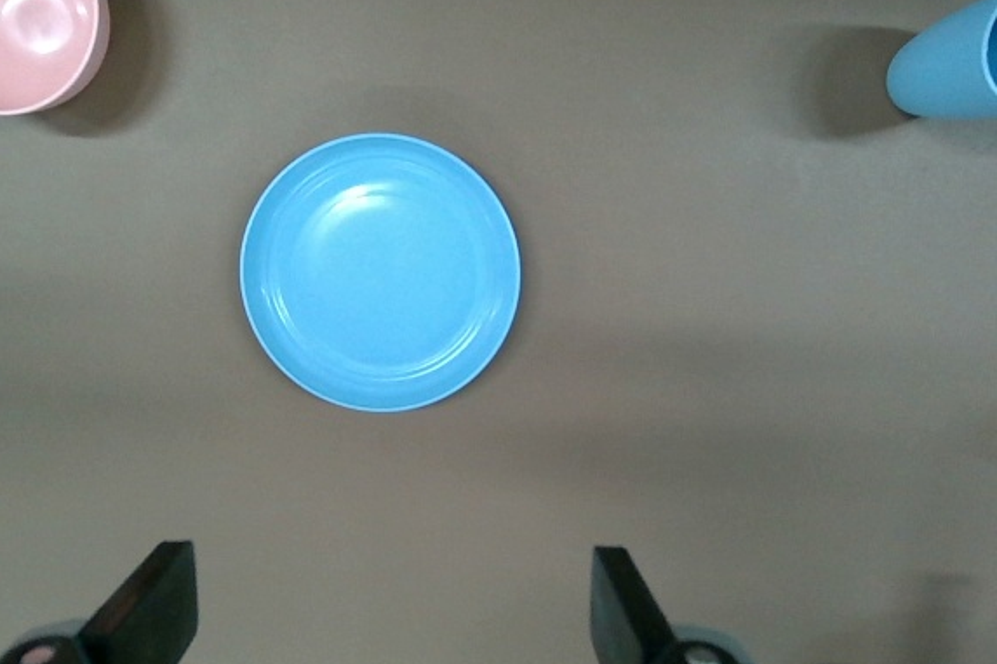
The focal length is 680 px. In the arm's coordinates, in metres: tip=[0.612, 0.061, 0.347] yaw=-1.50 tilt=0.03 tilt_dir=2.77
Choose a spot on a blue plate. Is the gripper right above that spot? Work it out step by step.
Blue plate: at (380, 266)
Going straight down, the gripper lands at: (431, 333)
Error right in the picture ~ -0.038 m
Error up in the picture ~ 0.049 m
Picture right, in the arm's axes = (cos(yaw), sin(yaw)) = (cos(-1.50), sin(-1.50)) = (0.071, -0.997)
Picture up, in the arm's axes = (-sin(yaw), cos(yaw)) = (0.997, 0.071)
Move = error right * picture right + error up * picture up = -0.038 * (0.071, -0.997) + 0.049 * (0.997, 0.071) = (0.046, 0.041) m
Target = tip + move = (0.612, 0.061) + (0.046, 0.041) = (0.658, 0.102) m
Distance to move = sqrt(0.046**2 + 0.041**2) = 0.062 m
Lined up (within 0.02 m)? 0.062 >= 0.02, so no
